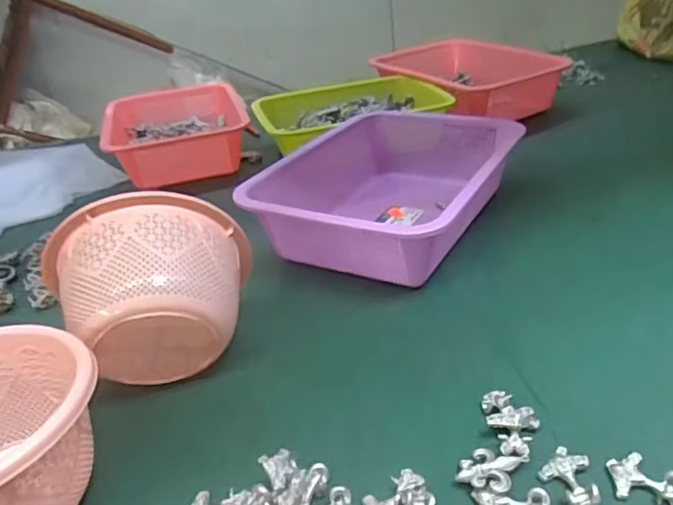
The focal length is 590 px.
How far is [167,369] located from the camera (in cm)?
44.8

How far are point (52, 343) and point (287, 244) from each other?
0.223m

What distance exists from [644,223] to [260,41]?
1545mm

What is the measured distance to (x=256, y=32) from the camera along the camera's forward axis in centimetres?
187.7

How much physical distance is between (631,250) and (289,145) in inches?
17.42

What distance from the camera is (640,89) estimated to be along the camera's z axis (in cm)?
97.5

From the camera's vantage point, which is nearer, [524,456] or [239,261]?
[524,456]

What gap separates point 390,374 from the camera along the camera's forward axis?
0.447 metres

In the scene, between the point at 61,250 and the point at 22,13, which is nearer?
the point at 61,250

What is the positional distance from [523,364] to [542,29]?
6.210 feet

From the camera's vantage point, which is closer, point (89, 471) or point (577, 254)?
point (89, 471)

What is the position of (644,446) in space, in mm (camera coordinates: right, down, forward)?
(191, 121, 353)

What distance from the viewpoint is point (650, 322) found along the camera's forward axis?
1.497 ft

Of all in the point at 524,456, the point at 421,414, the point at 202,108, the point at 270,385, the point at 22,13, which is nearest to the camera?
the point at 524,456

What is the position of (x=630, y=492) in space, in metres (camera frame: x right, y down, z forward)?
(0.169, 0.138, 0.326)

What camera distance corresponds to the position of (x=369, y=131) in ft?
2.423

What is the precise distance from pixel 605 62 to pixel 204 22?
1.196 metres

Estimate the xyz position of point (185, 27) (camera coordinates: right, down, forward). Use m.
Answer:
(-0.451, -0.673, 1.818)

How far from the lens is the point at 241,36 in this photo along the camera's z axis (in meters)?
1.866

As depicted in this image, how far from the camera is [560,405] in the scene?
39.6cm

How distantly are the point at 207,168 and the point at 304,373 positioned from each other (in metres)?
0.430

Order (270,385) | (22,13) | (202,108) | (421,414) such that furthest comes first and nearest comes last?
1. (22,13)
2. (202,108)
3. (270,385)
4. (421,414)

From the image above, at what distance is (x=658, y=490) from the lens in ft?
1.056
